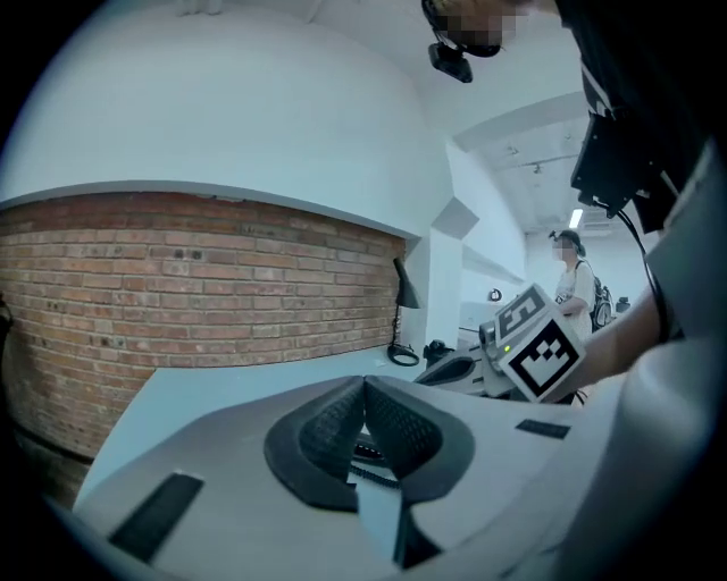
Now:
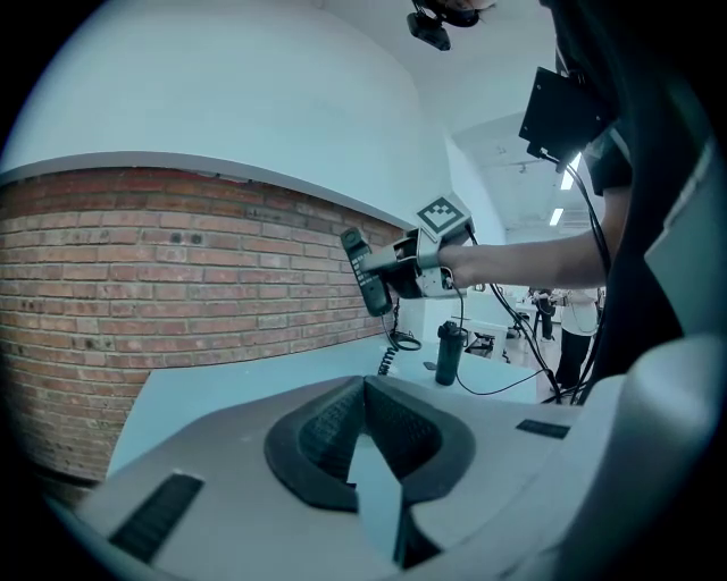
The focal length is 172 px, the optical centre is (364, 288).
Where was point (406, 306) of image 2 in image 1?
[406, 319]
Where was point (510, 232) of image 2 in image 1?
[530, 236]
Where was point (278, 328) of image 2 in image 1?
[272, 337]
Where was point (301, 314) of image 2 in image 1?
[294, 325]
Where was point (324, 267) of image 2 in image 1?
[318, 279]
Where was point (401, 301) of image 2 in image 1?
[401, 313]
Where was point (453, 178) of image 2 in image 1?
[455, 183]
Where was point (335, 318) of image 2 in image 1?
[330, 329]
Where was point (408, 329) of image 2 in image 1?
[408, 342]
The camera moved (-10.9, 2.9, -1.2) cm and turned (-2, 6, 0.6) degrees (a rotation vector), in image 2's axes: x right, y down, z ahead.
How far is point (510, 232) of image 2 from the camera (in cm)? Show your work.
In image 1: (530, 236)
Lens distortion: too large to triangulate
Depth ~ 456.3 cm
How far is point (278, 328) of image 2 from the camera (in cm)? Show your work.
In image 1: (272, 337)
Lens distortion: too large to triangulate
Depth ~ 62.0 cm
